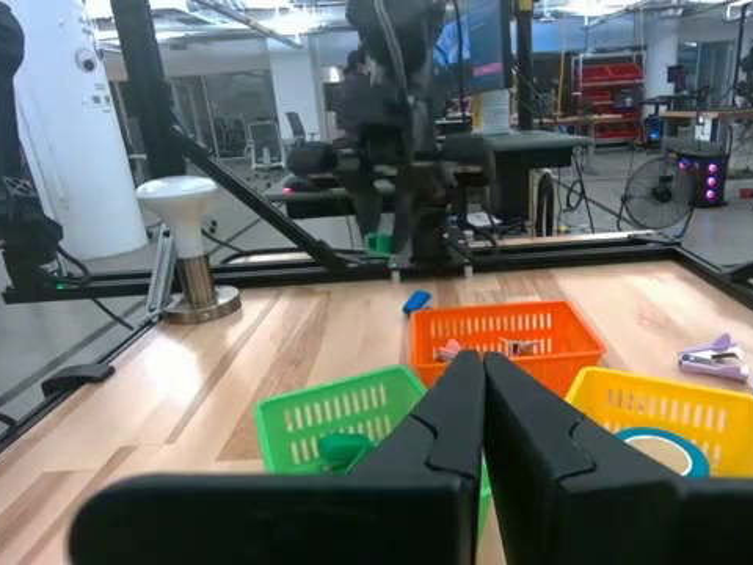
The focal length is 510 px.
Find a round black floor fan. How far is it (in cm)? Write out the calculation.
Location: (658, 206)
Opposite edges: (625, 190), (690, 199)
Size in pixels = sqrt((690 - 625)**2 + (199 - 190)**2) = 66 px
True size ~ 46.2 cm
Distance = focal length * true size / size in pixels = 510 * 46.2 / 66 = 357.0 cm
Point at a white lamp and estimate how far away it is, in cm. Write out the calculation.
Location: (173, 195)
Opposite edges: (174, 178), (203, 321)
Size in pixels = sqrt((203 - 174)**2 + (321 - 178)**2) = 146 px
True size ~ 18.0 cm
Distance = focal length * true size / size in pixels = 510 * 18.0 / 146 = 62.9 cm
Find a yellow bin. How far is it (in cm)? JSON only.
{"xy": [717, 416], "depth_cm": 32.8}
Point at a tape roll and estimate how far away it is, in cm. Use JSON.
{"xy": [661, 444], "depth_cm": 33.0}
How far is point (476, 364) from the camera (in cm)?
9.6
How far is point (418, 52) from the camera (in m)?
0.424
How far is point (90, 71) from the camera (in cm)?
310.7
